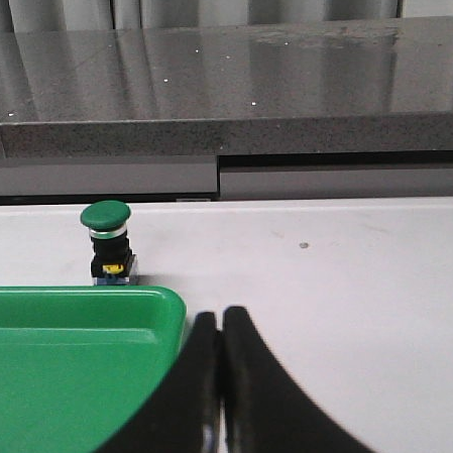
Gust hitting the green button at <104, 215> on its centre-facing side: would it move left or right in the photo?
left

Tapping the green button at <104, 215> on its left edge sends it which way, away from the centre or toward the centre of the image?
toward the centre

